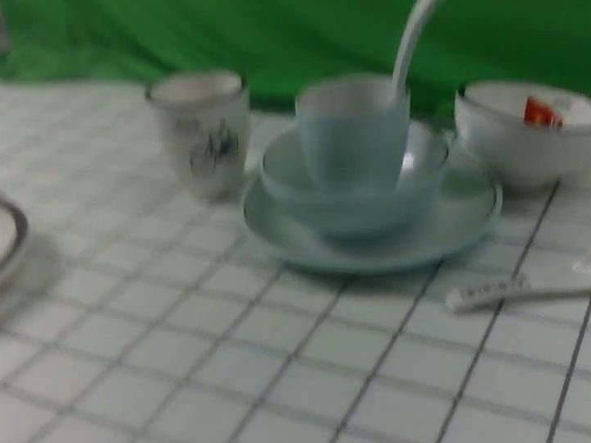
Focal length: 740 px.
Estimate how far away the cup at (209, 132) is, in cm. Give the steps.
Actual size: about 9.9 cm
Edges: (190, 72), (229, 191)
Size in the image = sqrt((229 - 190)^2 + (191 - 72)^2) = 125 px
Depth = focal length * actual size / size in the image = 740 * 9.9 / 125 = 58.6 cm
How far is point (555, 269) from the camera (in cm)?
47.0
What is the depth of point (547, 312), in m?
0.433
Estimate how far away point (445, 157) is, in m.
0.500
